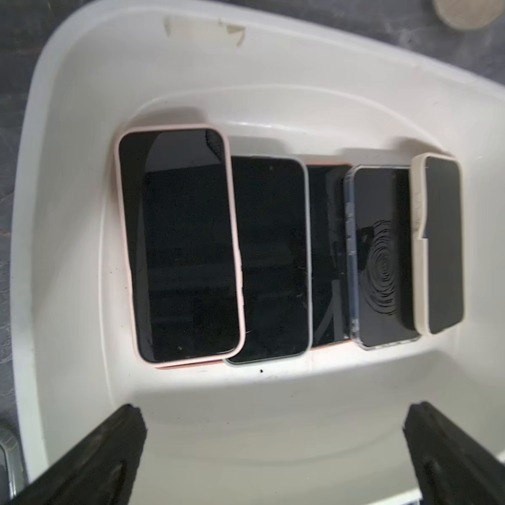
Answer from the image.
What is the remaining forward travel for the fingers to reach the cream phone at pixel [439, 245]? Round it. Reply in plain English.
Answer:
The fingertips would come level with the cream phone at pixel [439, 245] after a forward move of 7 inches.
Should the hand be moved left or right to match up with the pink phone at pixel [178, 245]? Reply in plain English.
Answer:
Relative to the end effector, the pink phone at pixel [178, 245] falls on the left.
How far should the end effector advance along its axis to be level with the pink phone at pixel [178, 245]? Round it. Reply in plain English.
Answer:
Only counting the approach direction, the pink phone at pixel [178, 245] is forward of the fingertip plane by 4 inches.
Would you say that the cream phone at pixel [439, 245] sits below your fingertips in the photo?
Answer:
No.
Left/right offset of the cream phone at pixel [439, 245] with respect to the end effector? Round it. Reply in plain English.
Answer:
The lateral shift required before the jaws line up with the cream phone at pixel [439, 245] is 6 inches right.
